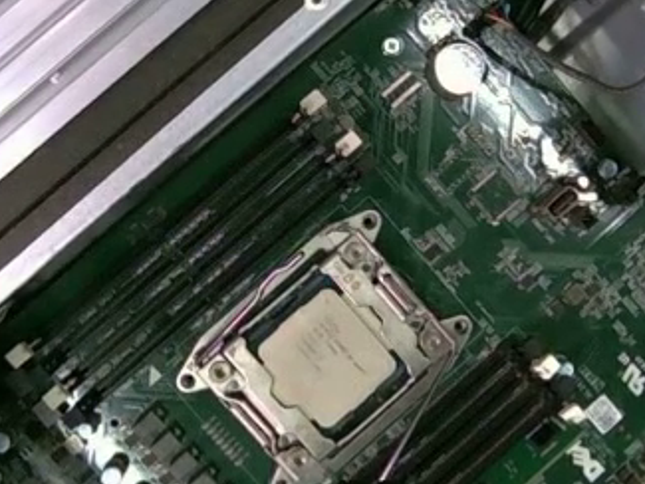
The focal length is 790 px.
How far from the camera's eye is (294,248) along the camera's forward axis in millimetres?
309

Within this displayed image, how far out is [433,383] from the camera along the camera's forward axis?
1.037 ft

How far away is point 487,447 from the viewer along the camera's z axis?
317 millimetres

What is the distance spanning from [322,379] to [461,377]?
5.6cm

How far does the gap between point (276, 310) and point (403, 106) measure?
9.5 cm

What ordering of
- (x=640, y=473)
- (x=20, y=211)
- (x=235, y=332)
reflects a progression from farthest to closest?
(x=640, y=473) > (x=235, y=332) > (x=20, y=211)

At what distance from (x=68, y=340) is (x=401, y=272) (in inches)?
5.18

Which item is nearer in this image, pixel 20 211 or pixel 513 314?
pixel 20 211

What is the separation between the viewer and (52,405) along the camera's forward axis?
11.36 inches

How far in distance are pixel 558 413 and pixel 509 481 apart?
34mm

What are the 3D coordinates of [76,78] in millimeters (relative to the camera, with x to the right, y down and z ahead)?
(-103, -68, 323)

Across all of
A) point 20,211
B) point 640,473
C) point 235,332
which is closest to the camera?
point 20,211

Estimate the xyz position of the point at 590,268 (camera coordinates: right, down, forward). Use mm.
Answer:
(109, 11, 321)

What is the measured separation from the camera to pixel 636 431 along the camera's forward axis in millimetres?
326

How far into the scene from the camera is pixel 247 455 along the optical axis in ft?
1.028

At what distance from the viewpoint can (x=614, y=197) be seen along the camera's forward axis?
319 millimetres

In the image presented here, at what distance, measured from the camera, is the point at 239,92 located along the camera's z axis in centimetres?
15.9

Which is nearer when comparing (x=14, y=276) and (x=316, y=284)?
(x=14, y=276)

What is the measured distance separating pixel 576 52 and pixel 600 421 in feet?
0.502

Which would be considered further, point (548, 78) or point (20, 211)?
point (548, 78)

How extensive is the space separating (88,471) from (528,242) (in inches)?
7.68

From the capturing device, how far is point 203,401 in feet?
1.021

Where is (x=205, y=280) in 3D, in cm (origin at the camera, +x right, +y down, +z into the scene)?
(-4.5, 1.5, 30.7)
